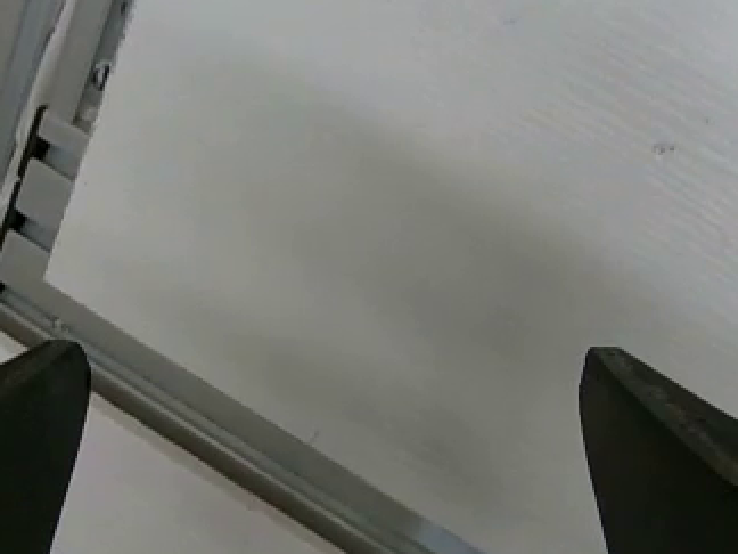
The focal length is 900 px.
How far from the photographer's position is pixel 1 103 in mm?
304

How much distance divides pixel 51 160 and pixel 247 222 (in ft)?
0.265

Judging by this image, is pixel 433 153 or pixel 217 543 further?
pixel 217 543

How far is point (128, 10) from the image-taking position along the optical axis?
0.888 ft

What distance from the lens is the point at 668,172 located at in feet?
0.747

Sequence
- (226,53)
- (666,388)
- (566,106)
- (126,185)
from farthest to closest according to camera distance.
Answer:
(126,185)
(226,53)
(566,106)
(666,388)

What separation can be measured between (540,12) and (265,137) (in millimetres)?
86

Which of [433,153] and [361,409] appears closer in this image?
[433,153]

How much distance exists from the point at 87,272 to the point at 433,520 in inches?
5.40

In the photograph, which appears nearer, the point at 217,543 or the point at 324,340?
the point at 324,340

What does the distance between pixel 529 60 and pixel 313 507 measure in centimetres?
15.4

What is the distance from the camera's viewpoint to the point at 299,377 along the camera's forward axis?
27.9 centimetres

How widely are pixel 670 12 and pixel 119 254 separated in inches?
7.04

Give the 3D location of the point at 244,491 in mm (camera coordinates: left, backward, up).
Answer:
(40, -290, -69)

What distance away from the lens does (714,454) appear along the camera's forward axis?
0.096m

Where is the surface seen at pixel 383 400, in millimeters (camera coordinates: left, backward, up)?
(-4, -272, -37)

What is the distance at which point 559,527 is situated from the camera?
26.5cm

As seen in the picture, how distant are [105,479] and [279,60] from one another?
154 mm

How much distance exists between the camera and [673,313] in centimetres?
23.7

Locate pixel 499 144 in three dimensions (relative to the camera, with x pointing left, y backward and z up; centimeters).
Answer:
(-3.5, -24.0, 3.5)

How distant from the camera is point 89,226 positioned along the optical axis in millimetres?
288

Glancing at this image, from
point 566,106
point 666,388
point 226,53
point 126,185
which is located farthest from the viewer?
point 126,185

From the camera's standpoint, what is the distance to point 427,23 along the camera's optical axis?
237 mm
